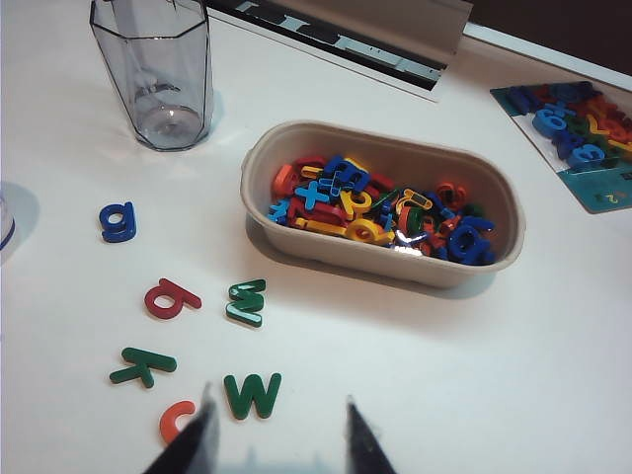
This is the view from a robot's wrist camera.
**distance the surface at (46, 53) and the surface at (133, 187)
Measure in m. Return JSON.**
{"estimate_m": 0.209}

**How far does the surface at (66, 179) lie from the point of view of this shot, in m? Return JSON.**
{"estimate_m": 0.343}

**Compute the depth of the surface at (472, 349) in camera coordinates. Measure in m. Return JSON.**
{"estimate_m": 0.291}

